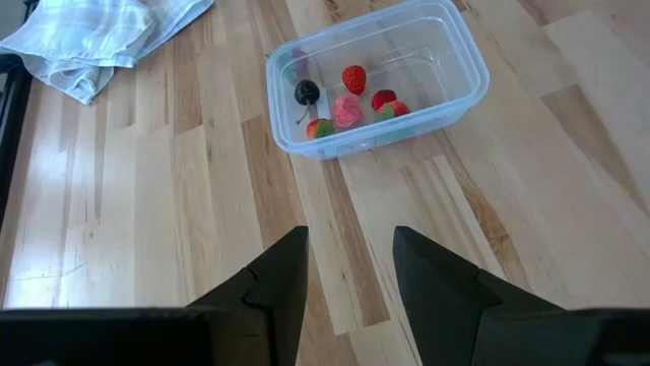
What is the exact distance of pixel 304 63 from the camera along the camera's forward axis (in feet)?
1.062

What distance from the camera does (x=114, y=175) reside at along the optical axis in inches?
14.64

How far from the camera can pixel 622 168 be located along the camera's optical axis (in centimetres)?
24.1

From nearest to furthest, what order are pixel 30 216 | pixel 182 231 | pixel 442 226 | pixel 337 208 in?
pixel 442 226 → pixel 337 208 → pixel 182 231 → pixel 30 216

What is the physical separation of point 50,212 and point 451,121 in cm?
44.1

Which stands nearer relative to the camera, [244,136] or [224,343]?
[224,343]

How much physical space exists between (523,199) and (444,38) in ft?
0.523

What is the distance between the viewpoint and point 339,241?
10.78 inches

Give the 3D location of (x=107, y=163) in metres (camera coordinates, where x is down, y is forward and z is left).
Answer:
(-0.027, 0.382, 0.259)

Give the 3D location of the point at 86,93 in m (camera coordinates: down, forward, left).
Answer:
(-0.124, 0.435, 0.322)

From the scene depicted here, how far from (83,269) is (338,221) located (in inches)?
10.51

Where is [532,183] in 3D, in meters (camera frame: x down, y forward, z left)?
(-0.002, 0.253, -0.159)

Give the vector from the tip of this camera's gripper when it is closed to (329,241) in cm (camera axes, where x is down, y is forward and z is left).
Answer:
(2.7, 16.7, 0.9)

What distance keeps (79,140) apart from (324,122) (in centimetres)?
32.8

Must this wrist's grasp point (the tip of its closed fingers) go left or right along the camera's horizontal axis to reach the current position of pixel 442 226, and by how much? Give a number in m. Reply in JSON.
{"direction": "right", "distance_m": 0.080}

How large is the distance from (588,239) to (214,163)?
1.070ft

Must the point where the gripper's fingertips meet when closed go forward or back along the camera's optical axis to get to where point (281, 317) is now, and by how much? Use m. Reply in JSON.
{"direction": "back", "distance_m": 0.043}

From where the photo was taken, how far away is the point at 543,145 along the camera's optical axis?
26.1 centimetres

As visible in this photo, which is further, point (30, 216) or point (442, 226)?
point (30, 216)

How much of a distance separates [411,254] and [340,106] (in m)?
0.237

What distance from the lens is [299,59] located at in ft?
1.030

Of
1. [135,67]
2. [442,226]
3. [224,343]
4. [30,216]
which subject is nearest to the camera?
[224,343]

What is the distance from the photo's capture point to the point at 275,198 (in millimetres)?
305

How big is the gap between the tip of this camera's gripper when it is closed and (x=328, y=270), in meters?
0.166

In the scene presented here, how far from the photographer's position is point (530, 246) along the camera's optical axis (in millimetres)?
237

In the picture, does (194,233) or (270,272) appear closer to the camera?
(270,272)

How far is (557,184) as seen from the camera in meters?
0.248
